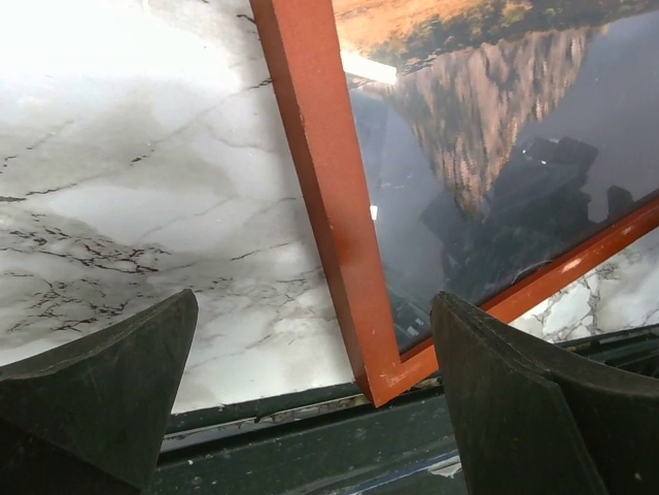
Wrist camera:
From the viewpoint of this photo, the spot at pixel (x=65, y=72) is 119 millimetres away.
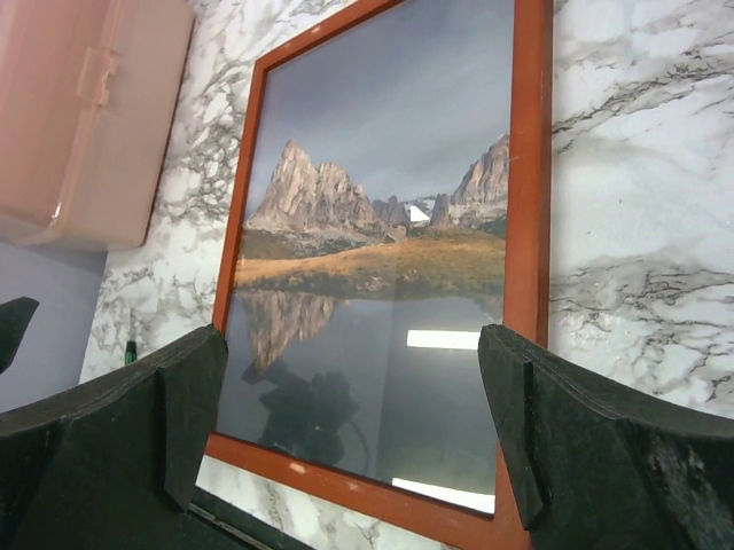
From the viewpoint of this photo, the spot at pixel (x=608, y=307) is 249 millimetres away.
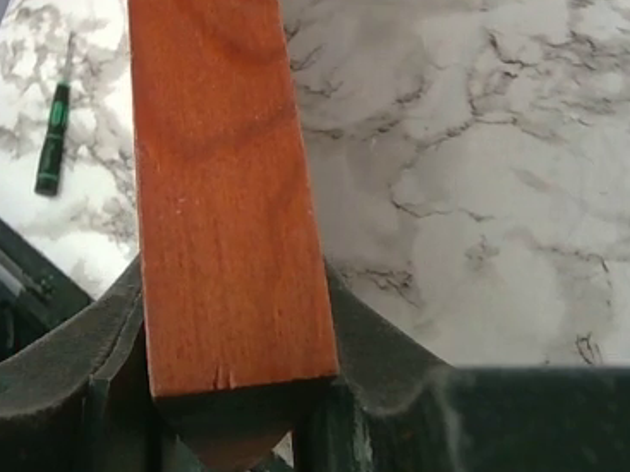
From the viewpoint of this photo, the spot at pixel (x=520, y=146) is 323 millimetres away.
